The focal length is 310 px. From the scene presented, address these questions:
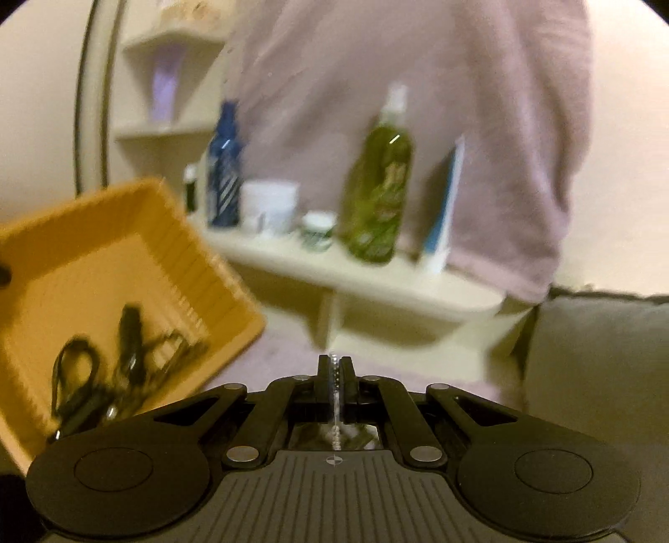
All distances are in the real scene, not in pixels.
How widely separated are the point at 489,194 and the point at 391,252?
0.117m

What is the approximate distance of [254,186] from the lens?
30.9 centimetres

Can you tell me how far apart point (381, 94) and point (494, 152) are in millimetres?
123

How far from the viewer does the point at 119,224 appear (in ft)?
0.914

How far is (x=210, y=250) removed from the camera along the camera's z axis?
0.996 ft

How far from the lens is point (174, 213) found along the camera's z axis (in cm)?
29.5

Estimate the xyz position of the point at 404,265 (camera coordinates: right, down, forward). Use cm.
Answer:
(7.6, -2.1, 30.7)

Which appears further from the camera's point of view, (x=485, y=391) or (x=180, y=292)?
(x=180, y=292)

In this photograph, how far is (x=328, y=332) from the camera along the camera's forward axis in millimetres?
311

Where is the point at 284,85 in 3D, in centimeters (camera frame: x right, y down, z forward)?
(-5.0, -22.3, 29.1)

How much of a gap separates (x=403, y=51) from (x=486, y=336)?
1.091ft

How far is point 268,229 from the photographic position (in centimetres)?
31.2

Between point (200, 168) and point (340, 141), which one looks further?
point (200, 168)

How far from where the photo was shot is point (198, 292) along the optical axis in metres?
0.309

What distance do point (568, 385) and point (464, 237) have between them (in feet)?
0.582

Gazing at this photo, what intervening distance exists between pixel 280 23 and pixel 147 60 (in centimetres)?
20.4

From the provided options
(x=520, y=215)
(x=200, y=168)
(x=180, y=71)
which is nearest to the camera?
(x=520, y=215)

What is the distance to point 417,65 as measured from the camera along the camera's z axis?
238 mm

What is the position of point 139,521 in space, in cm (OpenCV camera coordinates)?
(-3.0, 3.7, 3.2)

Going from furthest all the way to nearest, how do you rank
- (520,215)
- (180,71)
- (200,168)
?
(200,168) → (180,71) → (520,215)

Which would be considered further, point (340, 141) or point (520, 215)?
point (340, 141)

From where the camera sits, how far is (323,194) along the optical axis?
330mm

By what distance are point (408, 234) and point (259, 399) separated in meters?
0.267
